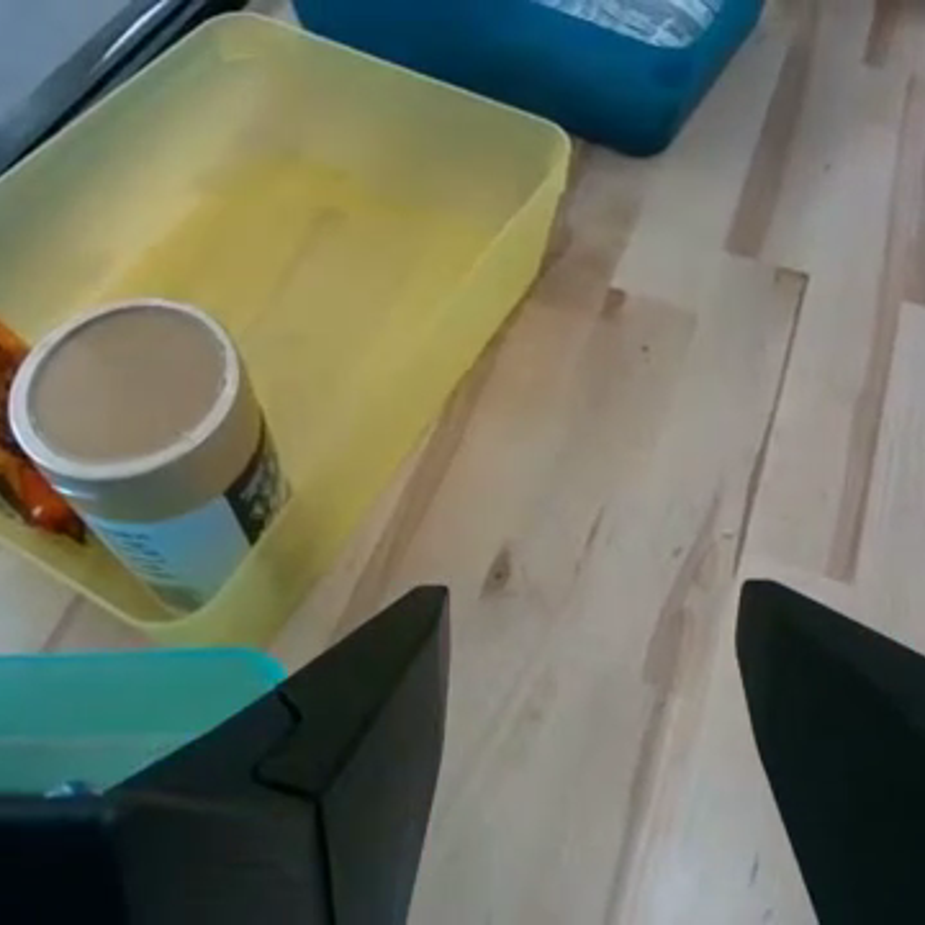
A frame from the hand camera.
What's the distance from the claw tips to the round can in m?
0.150
